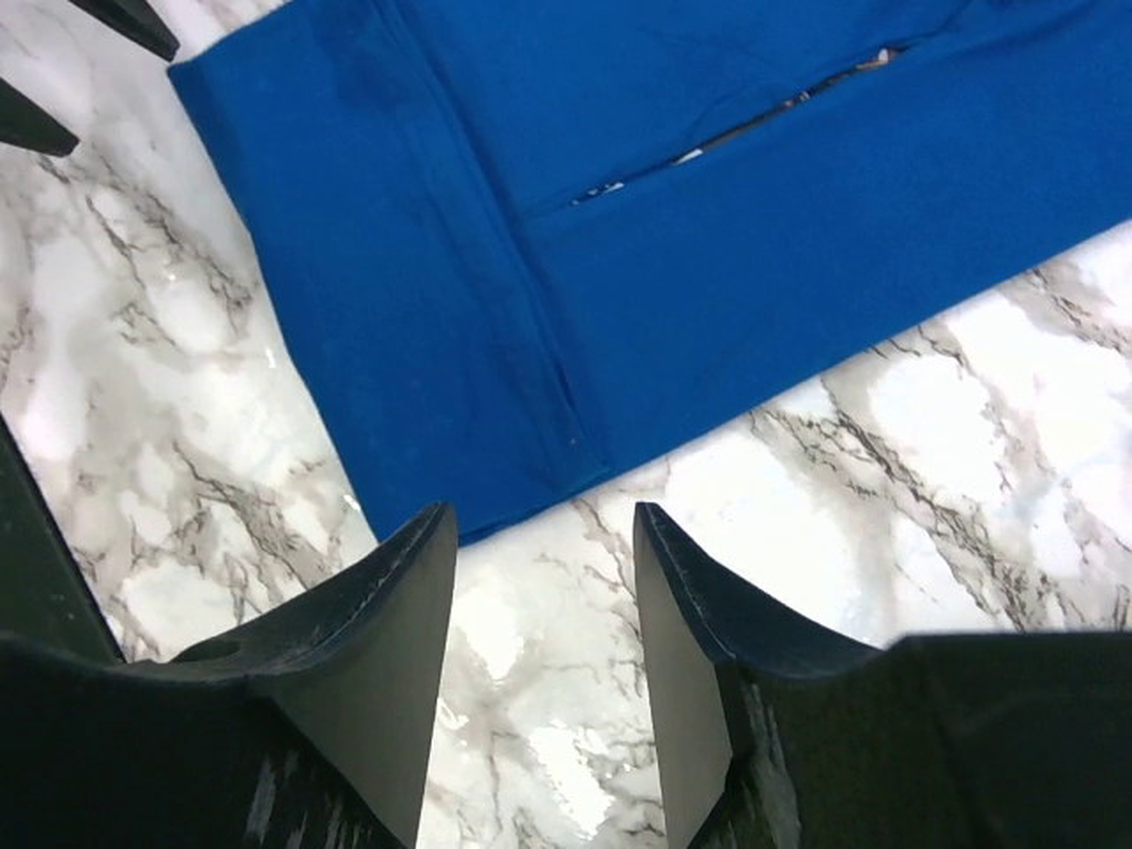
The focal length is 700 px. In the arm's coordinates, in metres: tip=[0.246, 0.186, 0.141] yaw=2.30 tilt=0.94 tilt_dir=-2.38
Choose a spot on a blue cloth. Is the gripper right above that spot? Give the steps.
Blue cloth: at (706, 214)
Where the gripper would land: (569, 500)
Gap right in the image: about 0.055 m
Gap up in the image: about 0.111 m
Image right, in the arm's axes = (cos(yaw), sin(yaw)) = (cos(2.30), sin(2.30)) = (-0.666, 0.746)
Image up, in the arm's axes = (-sin(yaw), cos(yaw)) = (-0.746, -0.666)
Move = gap right * image right + gap up * image up = 0.055 * (-0.666, 0.746) + 0.111 * (-0.746, -0.666) = (-0.119, -0.033) m
Goal = tip + move = (0.246, 0.186) + (-0.119, -0.033) = (0.127, 0.153) m
Length of the move = sqrt((-0.119)^2 + (-0.033)^2) = 0.123 m
Lined up (within 0.02 m)? 0.123 >= 0.02, so no
